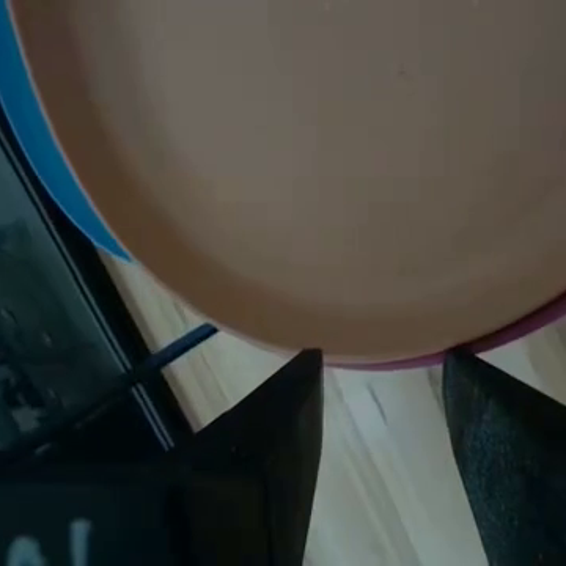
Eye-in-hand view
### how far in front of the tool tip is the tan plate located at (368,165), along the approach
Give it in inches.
2.1

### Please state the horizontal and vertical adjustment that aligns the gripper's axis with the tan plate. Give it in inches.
left 0.2 and up 1.5

